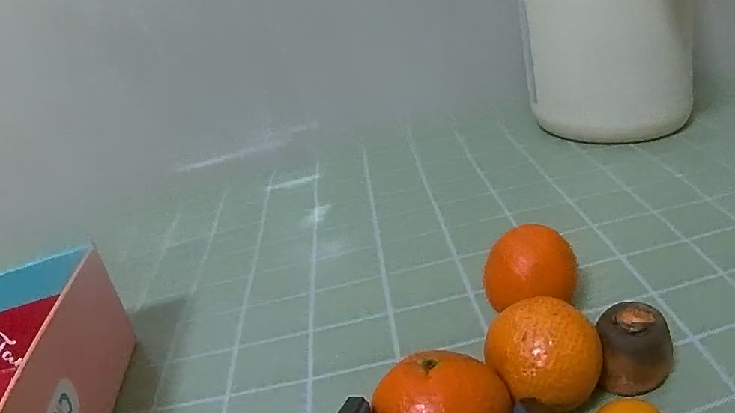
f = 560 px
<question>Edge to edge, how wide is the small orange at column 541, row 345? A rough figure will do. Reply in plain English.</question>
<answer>To fit around the small orange at column 541, row 345, the fingers should spread 31 mm.</answer>
